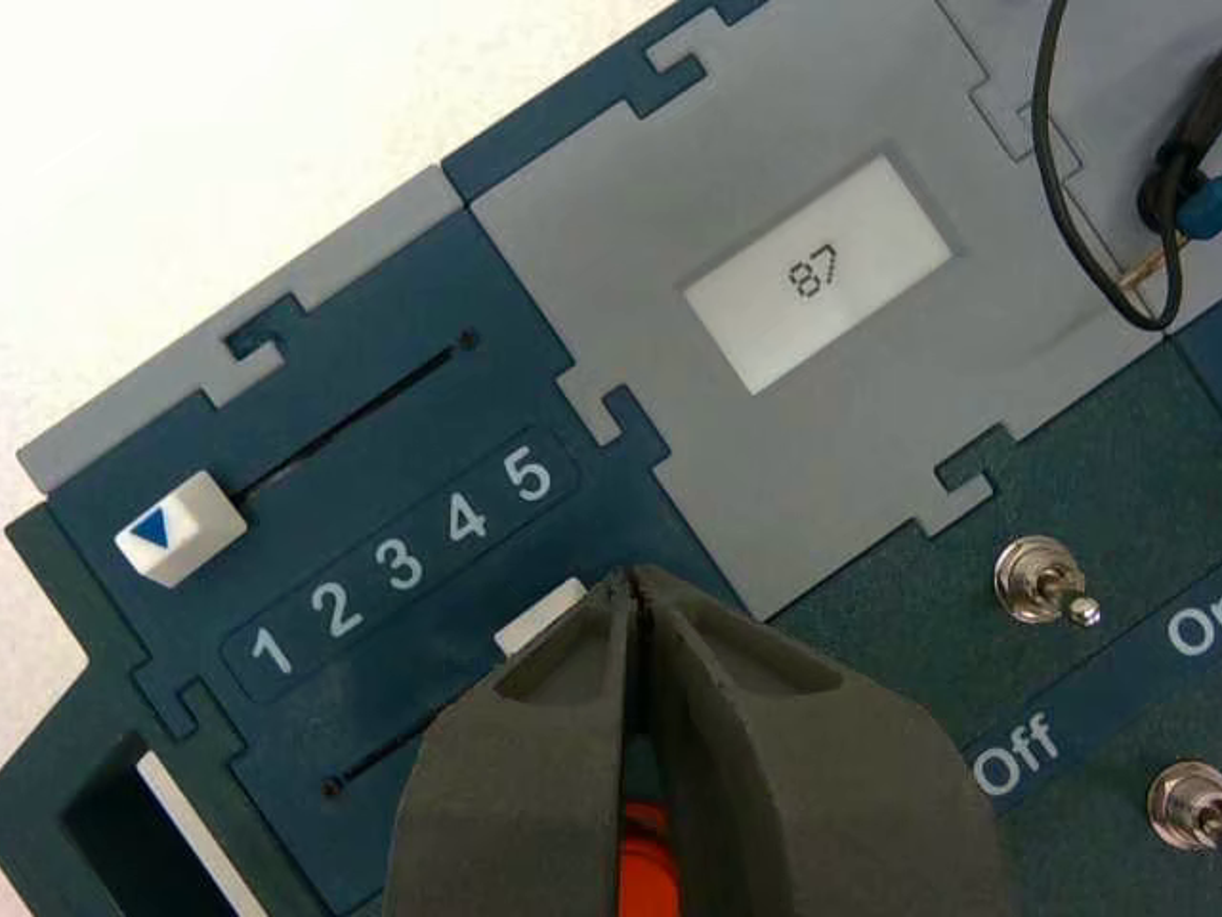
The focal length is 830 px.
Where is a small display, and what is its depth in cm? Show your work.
Location: (808, 281)
Opposite edges: (718, 343), (920, 204)
Size in pixels = √((920 − 718)² + (343 − 204)²) = 245 px
Physical size ≈ 4.8 cm
Distance = focal length × physical size / size in pixels = 830 × 4.8 / 245 = 16.3 cm
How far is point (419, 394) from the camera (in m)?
0.159
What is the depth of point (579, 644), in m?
0.104
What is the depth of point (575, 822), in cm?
7.0
